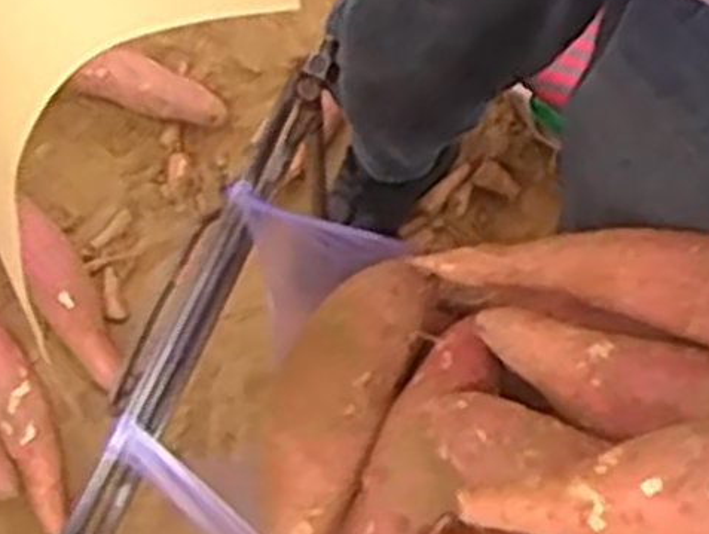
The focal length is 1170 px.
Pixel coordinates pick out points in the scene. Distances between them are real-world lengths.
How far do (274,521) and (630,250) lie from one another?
0.769ft

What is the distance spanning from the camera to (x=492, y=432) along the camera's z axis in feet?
1.860

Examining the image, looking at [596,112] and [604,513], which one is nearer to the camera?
[604,513]

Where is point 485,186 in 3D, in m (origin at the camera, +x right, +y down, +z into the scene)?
(0.151, -0.092, 1.338)

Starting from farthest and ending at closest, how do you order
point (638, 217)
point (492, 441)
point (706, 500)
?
1. point (638, 217)
2. point (492, 441)
3. point (706, 500)

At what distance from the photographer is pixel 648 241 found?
0.594m

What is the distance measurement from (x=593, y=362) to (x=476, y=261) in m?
0.085

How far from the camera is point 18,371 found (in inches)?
48.25

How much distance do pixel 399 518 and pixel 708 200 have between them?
0.753 feet

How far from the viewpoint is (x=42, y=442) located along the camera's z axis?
3.947 feet

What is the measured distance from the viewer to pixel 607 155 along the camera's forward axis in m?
0.607

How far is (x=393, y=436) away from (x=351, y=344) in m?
0.055

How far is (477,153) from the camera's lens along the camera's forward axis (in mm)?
1342

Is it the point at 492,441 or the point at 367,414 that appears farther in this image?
the point at 367,414

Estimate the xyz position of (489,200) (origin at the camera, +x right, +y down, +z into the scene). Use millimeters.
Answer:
(156, -77, 1337)

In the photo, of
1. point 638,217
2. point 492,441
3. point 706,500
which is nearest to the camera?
point 706,500

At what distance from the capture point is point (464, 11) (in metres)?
0.732

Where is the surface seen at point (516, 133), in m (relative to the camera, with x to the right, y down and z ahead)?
(0.189, -0.156, 1.354)

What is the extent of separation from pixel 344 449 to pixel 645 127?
0.230 m

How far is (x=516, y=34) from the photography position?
29.30 inches

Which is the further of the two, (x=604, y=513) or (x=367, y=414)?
(x=367, y=414)

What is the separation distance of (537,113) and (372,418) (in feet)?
2.069

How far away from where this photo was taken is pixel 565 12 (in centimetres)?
68.5
